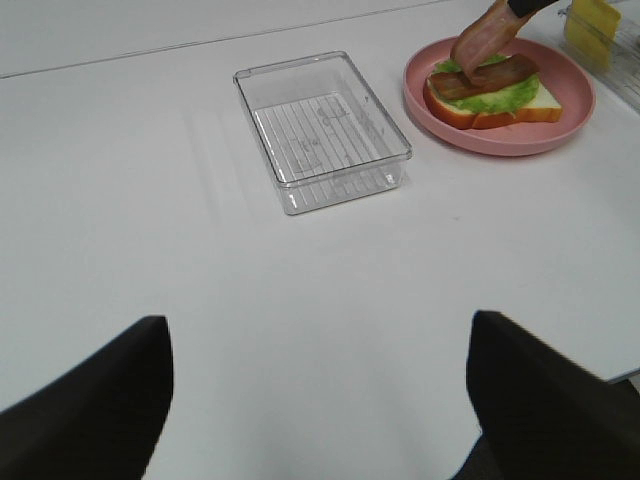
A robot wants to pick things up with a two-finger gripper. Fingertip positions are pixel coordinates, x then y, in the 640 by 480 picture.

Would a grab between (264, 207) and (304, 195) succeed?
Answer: No

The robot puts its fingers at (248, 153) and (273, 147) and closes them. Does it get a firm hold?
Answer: Yes

